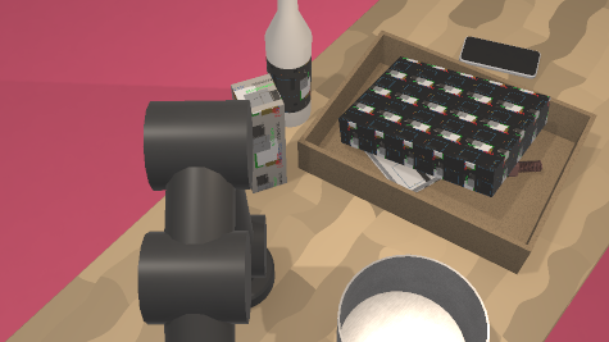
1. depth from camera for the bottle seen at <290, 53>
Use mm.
1060 millimeters.
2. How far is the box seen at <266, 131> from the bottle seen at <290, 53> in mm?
141 millimeters.
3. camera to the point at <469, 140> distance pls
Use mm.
1043 millimeters.
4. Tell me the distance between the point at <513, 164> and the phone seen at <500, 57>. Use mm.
324 millimeters.
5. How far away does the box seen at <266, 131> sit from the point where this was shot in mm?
1007 millimeters.
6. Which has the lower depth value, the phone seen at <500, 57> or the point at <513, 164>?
The point at <513, 164>.
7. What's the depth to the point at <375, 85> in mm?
1182 millimeters.
